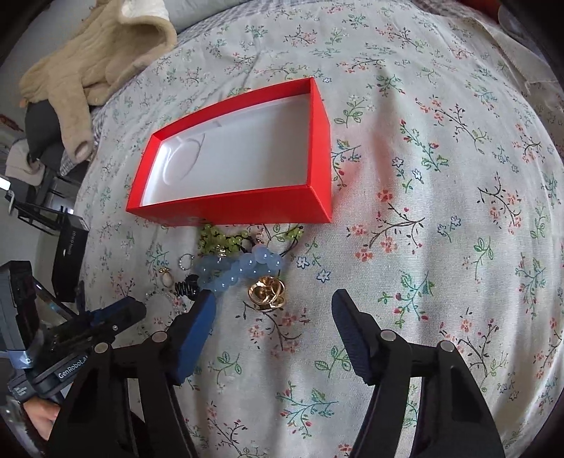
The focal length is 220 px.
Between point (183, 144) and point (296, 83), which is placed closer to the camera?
point (296, 83)

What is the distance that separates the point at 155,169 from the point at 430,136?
0.885ft

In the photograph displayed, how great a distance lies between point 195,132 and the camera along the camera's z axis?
0.18 m

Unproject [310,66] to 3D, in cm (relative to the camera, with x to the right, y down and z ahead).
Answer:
(4.1, -20.9, 20.0)

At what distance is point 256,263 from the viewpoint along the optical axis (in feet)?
0.51

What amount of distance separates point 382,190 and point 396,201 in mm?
14

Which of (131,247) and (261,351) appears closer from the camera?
(261,351)

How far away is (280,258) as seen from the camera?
15.7 centimetres

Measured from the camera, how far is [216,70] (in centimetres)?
30.1

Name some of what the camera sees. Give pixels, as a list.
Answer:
- dark box (69,261)
- gold ring (267,292)

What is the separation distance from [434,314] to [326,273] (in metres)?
0.09

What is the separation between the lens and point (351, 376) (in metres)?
0.12

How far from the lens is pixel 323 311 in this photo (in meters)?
0.14

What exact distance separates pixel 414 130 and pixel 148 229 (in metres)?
0.30

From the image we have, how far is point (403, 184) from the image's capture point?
0.447ft

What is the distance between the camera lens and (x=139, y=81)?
14.04 inches

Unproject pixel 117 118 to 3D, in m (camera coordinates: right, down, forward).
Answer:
(-0.472, -0.355, 0.440)

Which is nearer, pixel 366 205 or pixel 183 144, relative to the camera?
pixel 366 205
